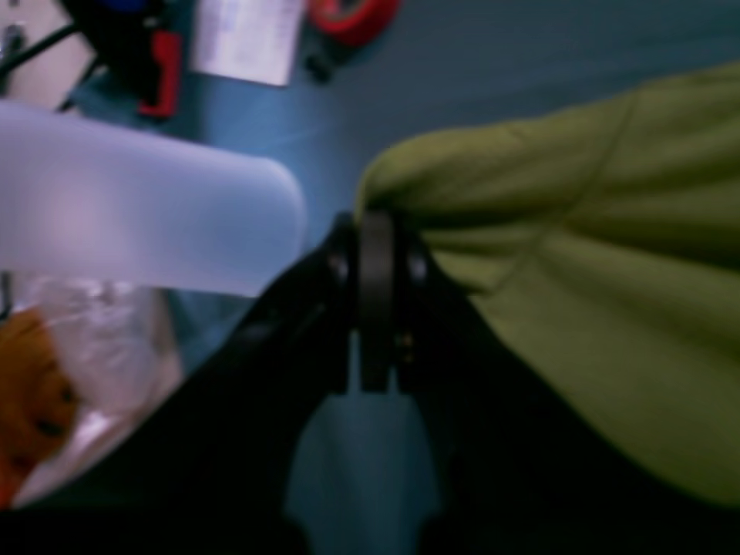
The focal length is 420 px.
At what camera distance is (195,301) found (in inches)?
11.43

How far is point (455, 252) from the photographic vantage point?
0.162 meters

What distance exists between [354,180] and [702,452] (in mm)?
178

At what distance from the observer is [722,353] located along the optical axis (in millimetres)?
125

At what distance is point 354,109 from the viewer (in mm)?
220

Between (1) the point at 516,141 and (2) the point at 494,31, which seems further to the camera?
(2) the point at 494,31

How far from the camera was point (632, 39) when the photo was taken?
5.94 inches

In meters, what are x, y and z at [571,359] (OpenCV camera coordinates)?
(0.071, 0.029, 0.146)

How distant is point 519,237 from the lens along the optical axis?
154mm

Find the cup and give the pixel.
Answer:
(103,204)

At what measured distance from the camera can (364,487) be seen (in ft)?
0.683

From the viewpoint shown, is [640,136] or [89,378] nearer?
[640,136]

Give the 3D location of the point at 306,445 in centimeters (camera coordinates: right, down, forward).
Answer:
(-3.5, 9.3, 23.1)

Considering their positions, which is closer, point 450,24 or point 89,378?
point 450,24

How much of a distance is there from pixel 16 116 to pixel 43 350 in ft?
0.614

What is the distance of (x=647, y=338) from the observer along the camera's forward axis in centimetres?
13.5

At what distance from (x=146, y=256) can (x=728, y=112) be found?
0.673 feet

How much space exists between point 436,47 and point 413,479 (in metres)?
0.201
